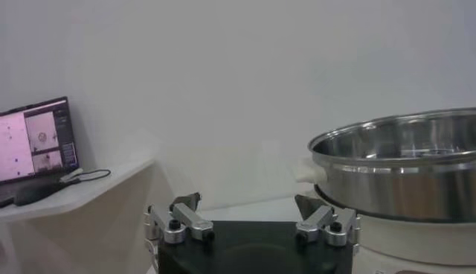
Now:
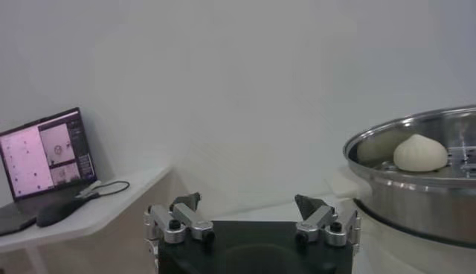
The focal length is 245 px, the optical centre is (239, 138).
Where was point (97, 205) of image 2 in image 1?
[77, 188]
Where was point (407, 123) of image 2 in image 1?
[367, 127]
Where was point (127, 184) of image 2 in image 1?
[108, 172]
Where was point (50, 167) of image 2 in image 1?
[33, 153]
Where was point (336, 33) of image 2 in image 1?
[315, 45]
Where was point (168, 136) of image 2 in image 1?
[153, 131]
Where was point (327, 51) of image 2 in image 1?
[306, 61]
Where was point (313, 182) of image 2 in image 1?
[288, 183]
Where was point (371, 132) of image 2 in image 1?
[336, 133]
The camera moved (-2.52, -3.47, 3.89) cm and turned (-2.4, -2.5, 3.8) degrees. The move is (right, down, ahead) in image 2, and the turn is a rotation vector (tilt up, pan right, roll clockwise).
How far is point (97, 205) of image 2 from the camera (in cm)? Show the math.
In image 1: (77, 188)
Lens distortion: small
With the camera's turn undone = (77, 188) rotated by (2.4, 2.5, -3.8) degrees = (96, 186)
Parallax in y = 186 - 205 = -19 px
Pixels from centre = 186 - 138 = 48 px
Depth = (focal length * move down - pixels from centre * move ahead) / parallax = (245 * (-3.47) - 48 * 3.89) / (-19) = (-850.15 - 186.72) / (-19) = -1036.87 / (-19) = 54.6 cm
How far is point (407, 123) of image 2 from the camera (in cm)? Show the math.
In image 1: (367, 127)
Lens distortion: small
With the camera's turn undone = (367, 127) rotated by (2.4, 2.5, -3.8) degrees = (380, 107)
Parallax in x = 380 - 407 = -27 px
Pixels from centre = 380 - 239 = 141 px
Depth = (focal length * move right - pixels from centre * move ahead) / parallax = (245 * (-2.52) - 141 * 3.89) / (-27) = (-617.4 - 548.49) / (-27) = -1165.89 / (-27) = 43.2 cm
